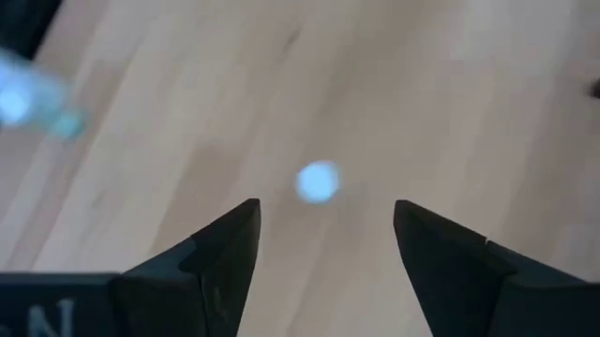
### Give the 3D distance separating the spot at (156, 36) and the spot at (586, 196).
about 42.6 cm

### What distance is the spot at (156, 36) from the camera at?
about 29.7 cm

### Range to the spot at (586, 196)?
about 26.4 cm

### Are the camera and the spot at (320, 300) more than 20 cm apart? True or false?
true

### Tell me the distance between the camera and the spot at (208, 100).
about 28.7 cm

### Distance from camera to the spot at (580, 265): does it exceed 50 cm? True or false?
false

